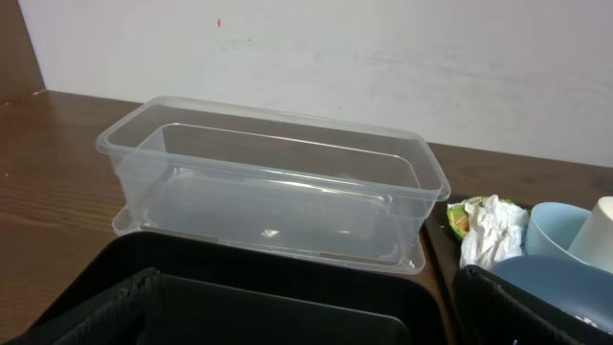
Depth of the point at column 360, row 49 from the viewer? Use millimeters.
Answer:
549
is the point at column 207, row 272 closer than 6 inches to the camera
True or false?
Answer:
False.
